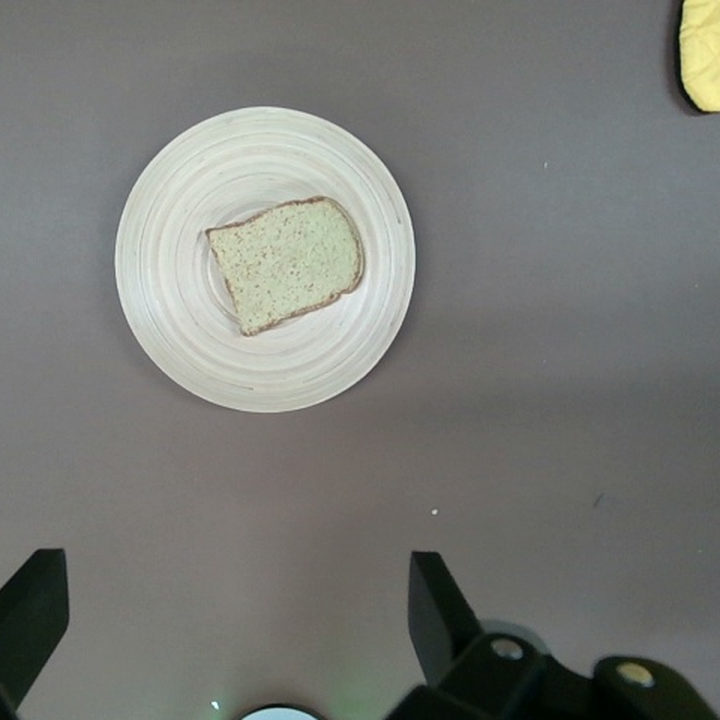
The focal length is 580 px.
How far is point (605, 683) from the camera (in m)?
0.095
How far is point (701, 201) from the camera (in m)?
0.603
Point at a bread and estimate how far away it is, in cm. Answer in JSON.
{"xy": [288, 261], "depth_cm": 59.1}
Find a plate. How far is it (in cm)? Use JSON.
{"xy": [245, 161], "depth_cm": 58.0}
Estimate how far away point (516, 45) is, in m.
0.579
